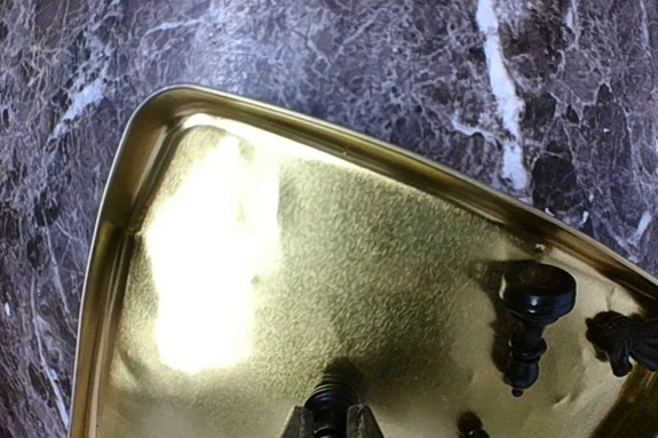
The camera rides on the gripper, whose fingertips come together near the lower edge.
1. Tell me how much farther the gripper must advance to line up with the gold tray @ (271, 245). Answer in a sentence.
The approach depth from the fingertips to the gold tray is about 2.6 centimeters.
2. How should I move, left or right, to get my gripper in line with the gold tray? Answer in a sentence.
Relative to the end effector, the gold tray falls on the left.
